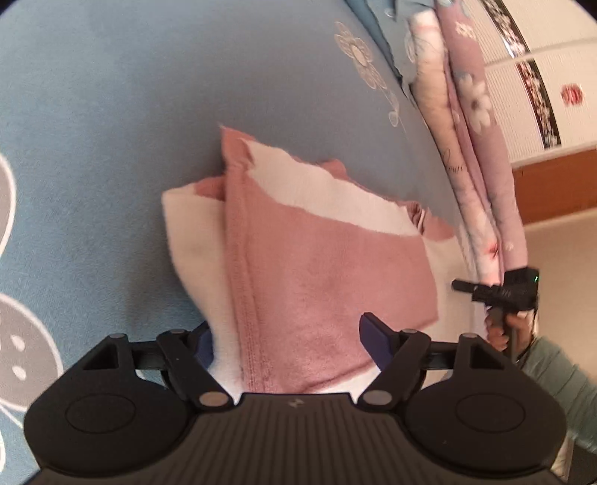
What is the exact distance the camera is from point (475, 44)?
44.9cm

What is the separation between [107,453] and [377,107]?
1.575 ft

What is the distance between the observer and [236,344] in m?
0.14

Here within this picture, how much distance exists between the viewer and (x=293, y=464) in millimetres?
42

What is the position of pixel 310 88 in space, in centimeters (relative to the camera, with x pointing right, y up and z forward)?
(1.5, 17.3, 26.0)

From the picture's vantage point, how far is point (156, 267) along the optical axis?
0.13 meters

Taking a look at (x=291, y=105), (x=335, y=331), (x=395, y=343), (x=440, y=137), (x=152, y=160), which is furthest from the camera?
(x=440, y=137)

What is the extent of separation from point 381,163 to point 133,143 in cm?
30.9

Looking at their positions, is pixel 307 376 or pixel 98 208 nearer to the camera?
pixel 98 208

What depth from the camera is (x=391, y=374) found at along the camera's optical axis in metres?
0.07

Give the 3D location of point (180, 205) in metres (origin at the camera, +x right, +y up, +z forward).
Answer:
(-0.061, 0.025, 0.139)

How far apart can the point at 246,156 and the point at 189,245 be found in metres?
0.07

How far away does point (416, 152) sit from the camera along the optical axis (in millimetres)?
503

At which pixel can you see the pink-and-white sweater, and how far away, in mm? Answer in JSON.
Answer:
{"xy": [317, 261], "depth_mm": 195}

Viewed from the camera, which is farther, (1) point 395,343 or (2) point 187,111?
(2) point 187,111

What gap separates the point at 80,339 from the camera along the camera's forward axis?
0.09m

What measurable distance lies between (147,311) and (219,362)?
45mm

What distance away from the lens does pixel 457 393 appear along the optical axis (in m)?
0.06
